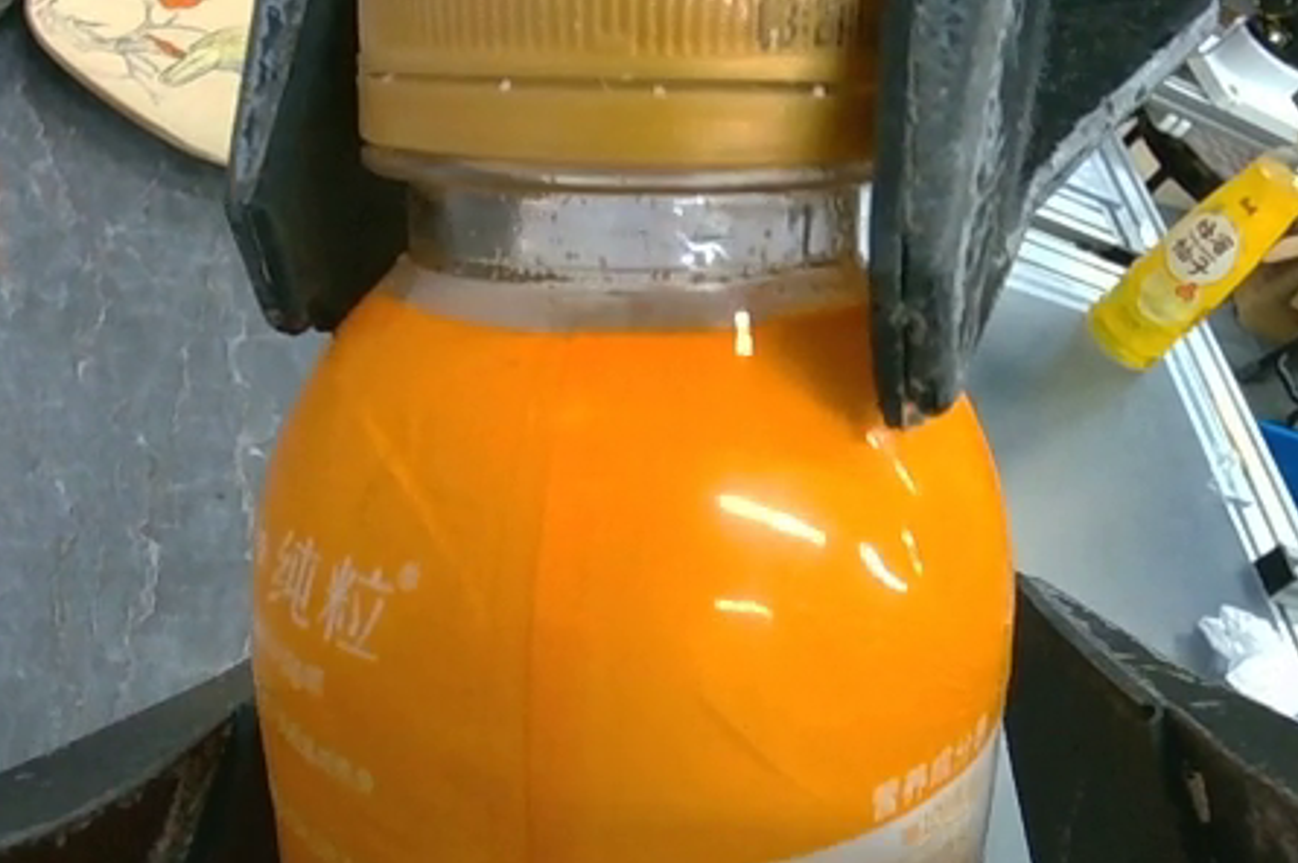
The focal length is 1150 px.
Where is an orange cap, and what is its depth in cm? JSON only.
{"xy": [570, 10], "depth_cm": 6.8}
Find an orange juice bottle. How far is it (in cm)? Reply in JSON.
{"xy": [634, 631], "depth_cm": 6.8}
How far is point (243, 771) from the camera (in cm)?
9.2
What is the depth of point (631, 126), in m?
0.070
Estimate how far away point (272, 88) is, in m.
0.082
